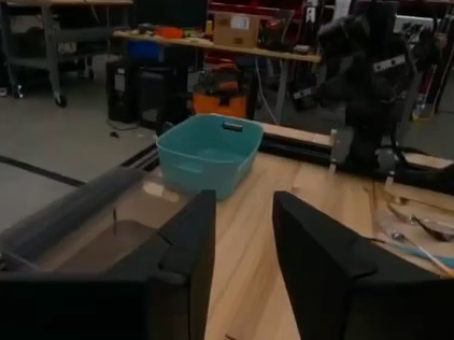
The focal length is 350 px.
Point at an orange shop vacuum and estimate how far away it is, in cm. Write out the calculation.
Position in the image: (220, 91)
Endpoints: (194, 88), (247, 91)
Apparent span = √((247 − 194)² + (91 − 88)²) = 53 px
Physical span ≈ 44.4 cm
Distance = focal length × physical span ÷ apparent span = 350 × 44.4 ÷ 53 = 293.2 cm
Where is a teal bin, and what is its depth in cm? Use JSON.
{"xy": [208, 146], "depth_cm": 70.2}
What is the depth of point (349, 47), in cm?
50.3
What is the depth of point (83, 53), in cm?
378.0
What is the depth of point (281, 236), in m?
0.10
